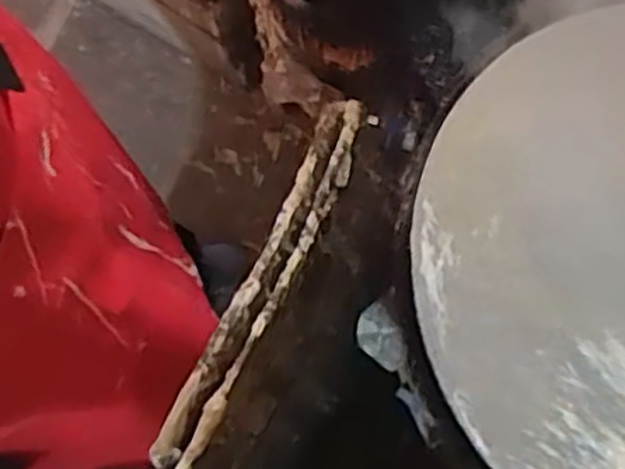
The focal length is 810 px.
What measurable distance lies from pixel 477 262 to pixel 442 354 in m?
0.062

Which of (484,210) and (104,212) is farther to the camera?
(104,212)

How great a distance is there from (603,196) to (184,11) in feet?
3.055

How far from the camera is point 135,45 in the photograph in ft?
5.085

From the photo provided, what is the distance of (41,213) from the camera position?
517 mm

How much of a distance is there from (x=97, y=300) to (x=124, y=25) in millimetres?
1090

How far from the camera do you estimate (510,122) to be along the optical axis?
1.787 feet

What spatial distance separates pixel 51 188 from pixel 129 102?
3.365 feet

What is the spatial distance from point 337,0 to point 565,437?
0.366m

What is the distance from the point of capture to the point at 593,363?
0.501 meters

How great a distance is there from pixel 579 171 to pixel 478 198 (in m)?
0.071

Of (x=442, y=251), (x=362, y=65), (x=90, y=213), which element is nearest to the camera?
(x=442, y=251)

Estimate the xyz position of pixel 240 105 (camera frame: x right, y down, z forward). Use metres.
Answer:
(-0.132, -0.239, 1.500)

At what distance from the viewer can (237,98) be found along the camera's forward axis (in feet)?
4.924

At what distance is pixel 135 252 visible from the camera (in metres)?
0.711

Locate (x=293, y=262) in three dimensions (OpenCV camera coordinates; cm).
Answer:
(-1.3, 1.9, 62.8)

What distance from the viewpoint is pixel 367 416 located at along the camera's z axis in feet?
4.089

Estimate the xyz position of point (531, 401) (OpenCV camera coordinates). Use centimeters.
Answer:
(13.4, 9.9, 50.3)

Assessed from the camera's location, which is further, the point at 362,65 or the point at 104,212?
the point at 362,65

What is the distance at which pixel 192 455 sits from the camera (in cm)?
59.5

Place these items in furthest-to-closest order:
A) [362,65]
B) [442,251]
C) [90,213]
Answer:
[362,65]
[90,213]
[442,251]

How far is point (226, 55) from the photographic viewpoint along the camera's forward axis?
135.7 centimetres
